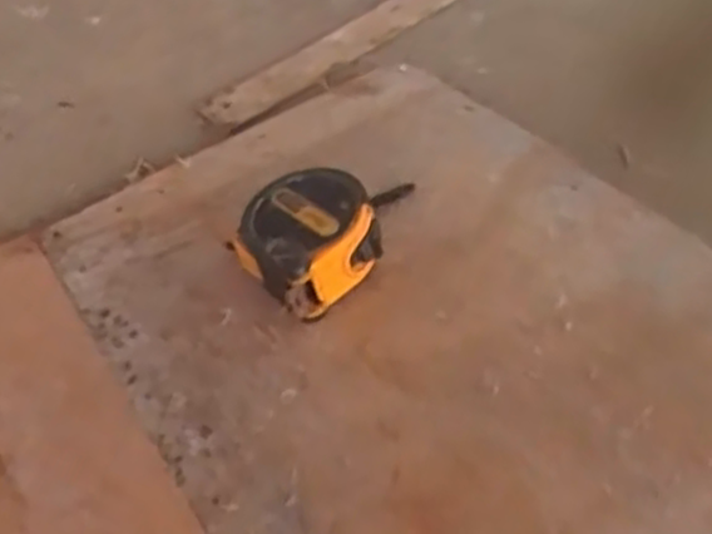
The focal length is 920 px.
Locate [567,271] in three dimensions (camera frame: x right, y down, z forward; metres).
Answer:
(0.118, 0.001, 0.528)

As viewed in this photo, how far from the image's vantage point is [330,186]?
53.5 cm

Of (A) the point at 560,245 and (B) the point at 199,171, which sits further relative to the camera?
(B) the point at 199,171

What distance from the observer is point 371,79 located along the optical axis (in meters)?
0.706

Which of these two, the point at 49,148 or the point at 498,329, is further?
the point at 49,148

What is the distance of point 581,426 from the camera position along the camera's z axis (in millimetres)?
451

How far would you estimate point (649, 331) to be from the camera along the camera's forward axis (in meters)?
0.485

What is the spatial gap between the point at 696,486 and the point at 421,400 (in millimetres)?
128

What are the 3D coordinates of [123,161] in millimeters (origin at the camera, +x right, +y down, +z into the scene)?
(-174, -79, 672)

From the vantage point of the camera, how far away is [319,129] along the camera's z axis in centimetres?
65.8

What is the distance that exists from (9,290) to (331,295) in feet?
0.693

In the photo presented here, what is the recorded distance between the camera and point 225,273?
1.811 ft

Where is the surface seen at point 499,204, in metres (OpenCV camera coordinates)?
(0.089, -0.040, 0.581)

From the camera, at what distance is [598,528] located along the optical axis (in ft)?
1.367

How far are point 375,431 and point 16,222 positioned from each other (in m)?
0.322

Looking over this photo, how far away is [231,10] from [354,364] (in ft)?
1.304

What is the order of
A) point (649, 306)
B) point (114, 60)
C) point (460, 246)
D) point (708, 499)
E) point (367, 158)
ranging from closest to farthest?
point (708, 499) → point (649, 306) → point (460, 246) → point (367, 158) → point (114, 60)

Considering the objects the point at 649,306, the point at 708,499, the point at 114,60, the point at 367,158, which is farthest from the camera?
the point at 114,60

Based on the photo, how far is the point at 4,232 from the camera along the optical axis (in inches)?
24.60

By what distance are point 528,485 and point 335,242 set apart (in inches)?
6.24

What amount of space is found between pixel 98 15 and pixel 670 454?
0.571 m

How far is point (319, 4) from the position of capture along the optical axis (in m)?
0.796
